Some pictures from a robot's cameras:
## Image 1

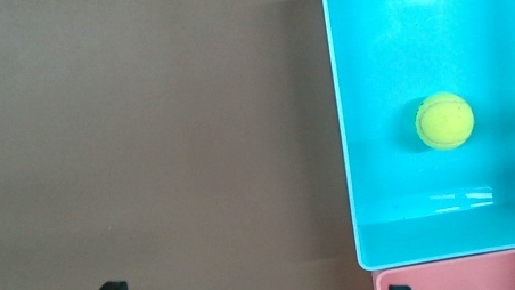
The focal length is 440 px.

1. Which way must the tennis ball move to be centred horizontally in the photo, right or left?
Left
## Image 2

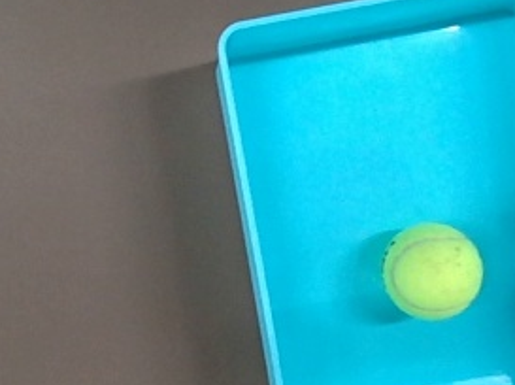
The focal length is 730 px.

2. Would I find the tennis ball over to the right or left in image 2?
Right
